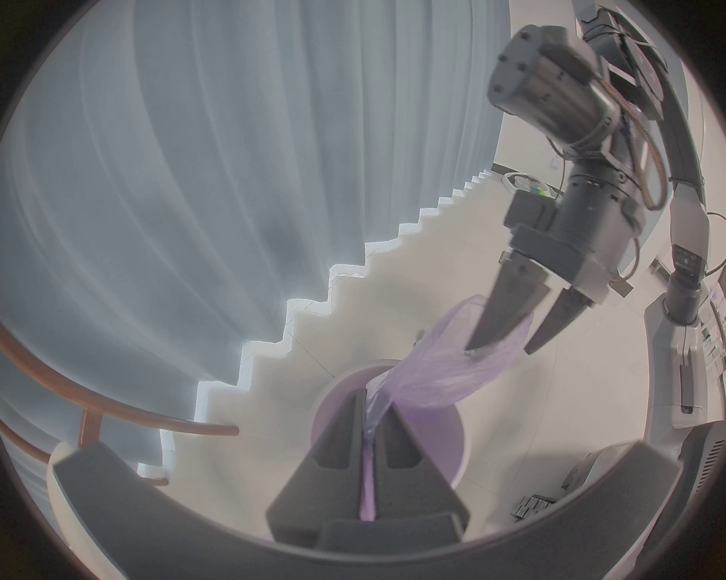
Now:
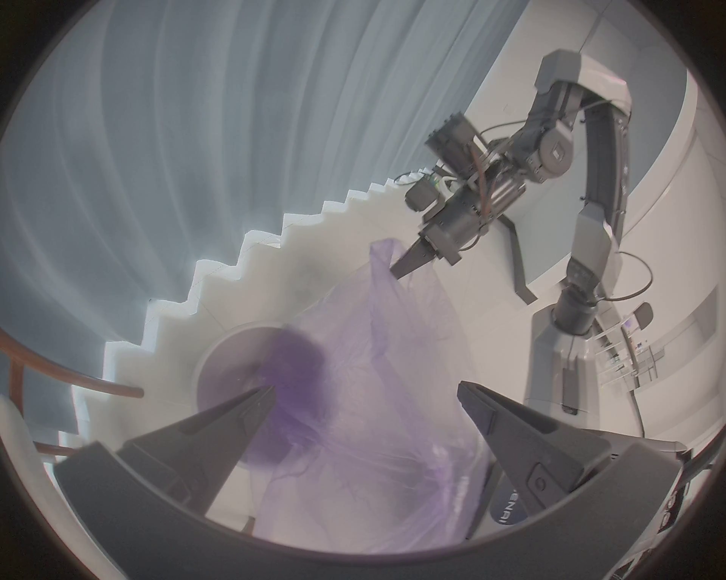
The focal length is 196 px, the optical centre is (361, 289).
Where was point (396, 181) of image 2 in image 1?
[462, 190]
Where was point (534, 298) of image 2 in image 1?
[630, 288]
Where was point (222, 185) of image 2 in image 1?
[308, 225]
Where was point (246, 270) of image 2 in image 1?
[336, 304]
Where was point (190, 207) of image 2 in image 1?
[277, 250]
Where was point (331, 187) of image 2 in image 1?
[403, 210]
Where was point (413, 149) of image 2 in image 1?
[469, 157]
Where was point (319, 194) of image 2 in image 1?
[394, 219]
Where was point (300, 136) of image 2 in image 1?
[367, 165]
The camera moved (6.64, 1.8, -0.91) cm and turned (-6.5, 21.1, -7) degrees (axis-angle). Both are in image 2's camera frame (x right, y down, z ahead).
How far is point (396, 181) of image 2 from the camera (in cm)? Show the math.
Same point in image 1: (462, 190)
Lens distortion: too large to triangulate
Estimated depth ≈ 135.4 cm
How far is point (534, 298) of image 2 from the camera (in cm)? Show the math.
Same point in image 1: (630, 288)
Lens distortion: too large to triangulate
Estimated depth ≈ 101.6 cm
